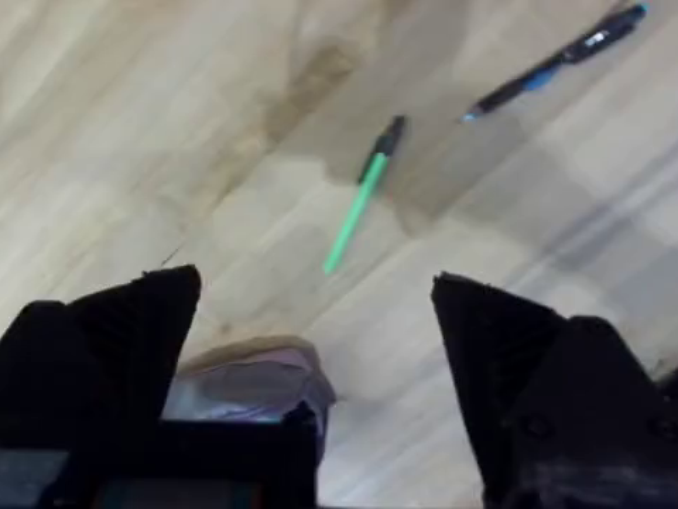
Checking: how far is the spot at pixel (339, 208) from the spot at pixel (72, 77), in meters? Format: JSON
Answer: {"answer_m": 0.253}
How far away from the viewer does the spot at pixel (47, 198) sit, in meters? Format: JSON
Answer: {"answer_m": 0.457}
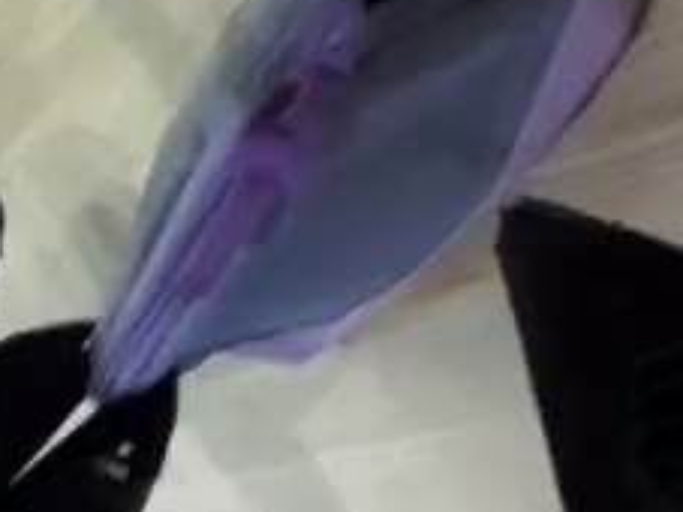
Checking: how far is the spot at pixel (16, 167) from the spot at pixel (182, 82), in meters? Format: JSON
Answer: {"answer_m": 0.149}
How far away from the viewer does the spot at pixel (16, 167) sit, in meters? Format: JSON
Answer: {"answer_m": 0.504}
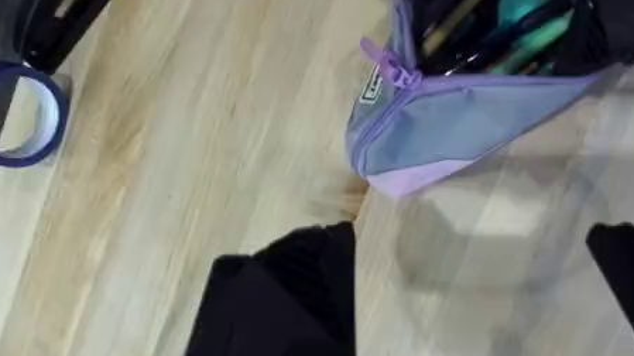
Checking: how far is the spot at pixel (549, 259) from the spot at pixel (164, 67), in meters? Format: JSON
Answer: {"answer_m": 0.382}
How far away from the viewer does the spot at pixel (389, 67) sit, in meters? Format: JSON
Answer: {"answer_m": 0.322}
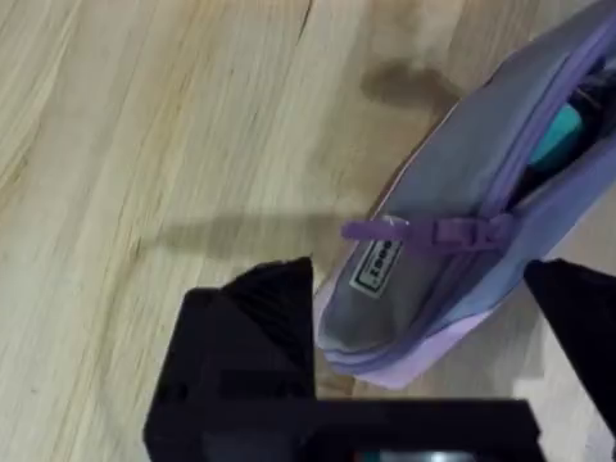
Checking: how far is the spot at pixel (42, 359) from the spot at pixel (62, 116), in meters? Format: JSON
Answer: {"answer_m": 0.147}
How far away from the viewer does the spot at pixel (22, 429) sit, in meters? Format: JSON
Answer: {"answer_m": 0.273}
